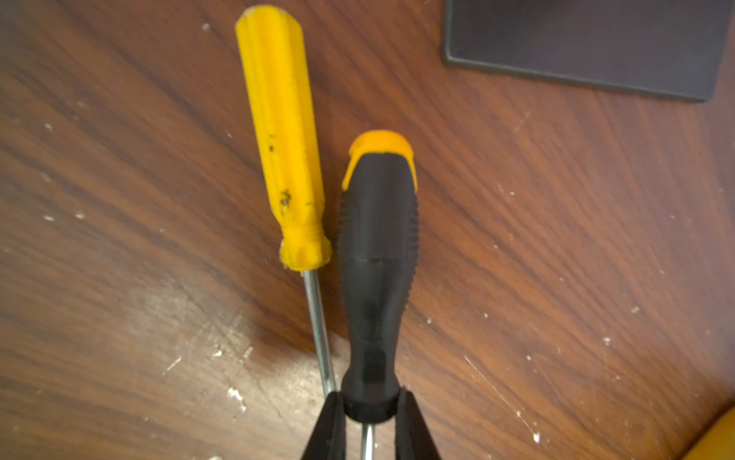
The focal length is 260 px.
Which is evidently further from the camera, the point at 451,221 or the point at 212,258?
the point at 451,221

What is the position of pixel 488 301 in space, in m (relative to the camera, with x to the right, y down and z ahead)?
(0.059, 0.024, 0.127)

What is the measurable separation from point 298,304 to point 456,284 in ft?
0.233

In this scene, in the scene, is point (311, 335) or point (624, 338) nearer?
point (311, 335)

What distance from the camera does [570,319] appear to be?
0.469ft

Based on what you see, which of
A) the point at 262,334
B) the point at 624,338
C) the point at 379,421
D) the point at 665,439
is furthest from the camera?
the point at 665,439

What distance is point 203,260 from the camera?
9.1 cm

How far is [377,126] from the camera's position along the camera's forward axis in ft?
0.320

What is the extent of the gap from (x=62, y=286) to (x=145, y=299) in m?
0.023

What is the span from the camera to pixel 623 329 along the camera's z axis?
0.512ft

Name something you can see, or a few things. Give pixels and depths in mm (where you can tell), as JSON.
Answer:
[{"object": "black screwdriver", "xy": [377, 239]}, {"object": "yellow screwdriver", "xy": [283, 131], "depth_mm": 76}]

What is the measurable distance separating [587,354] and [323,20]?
8.10 inches

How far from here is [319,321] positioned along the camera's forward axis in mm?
98

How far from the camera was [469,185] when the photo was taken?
0.112 metres

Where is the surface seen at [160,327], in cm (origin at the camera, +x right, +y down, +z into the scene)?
(-7.5, 2.7, 9.3)

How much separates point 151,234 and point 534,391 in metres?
0.197

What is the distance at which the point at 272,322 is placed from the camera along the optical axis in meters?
0.102

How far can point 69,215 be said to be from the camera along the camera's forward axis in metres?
0.080
